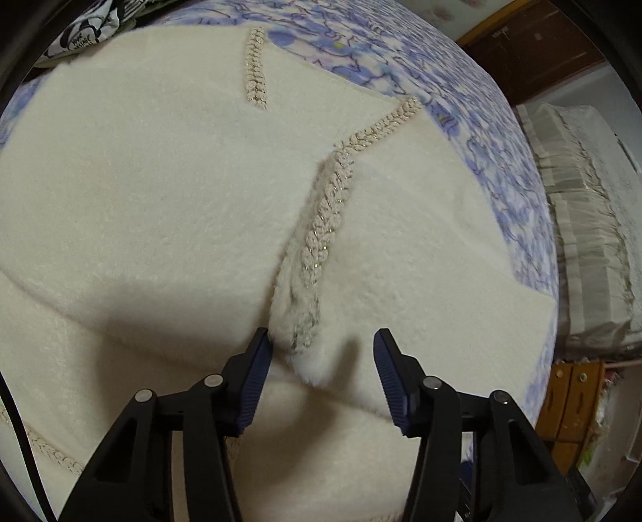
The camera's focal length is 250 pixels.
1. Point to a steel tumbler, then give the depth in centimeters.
I can't see the steel tumbler here.
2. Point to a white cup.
No white cup in view, so I can't say.
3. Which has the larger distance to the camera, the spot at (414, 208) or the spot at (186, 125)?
For the spot at (414, 208) versus the spot at (186, 125), the deeper object is the spot at (414, 208).
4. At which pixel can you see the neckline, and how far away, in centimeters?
(255, 80), 15 centimetres
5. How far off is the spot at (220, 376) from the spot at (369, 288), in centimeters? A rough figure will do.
The actual distance between the spot at (369, 288) and the spot at (220, 376) is close to 11 centimetres.
